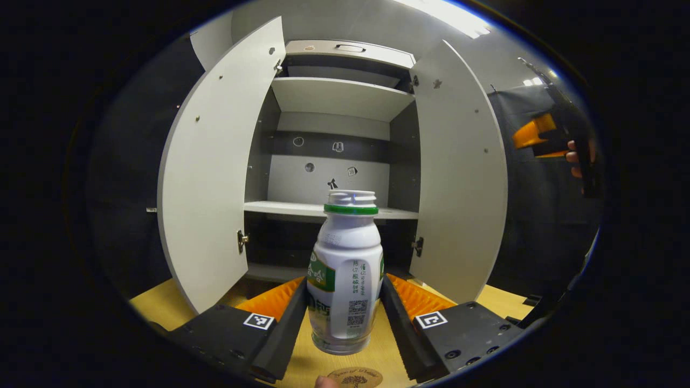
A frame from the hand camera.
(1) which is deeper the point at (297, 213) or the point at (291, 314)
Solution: the point at (297, 213)
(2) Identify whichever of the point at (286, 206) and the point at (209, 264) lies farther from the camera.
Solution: the point at (286, 206)
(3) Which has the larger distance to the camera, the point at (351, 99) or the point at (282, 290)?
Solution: the point at (351, 99)
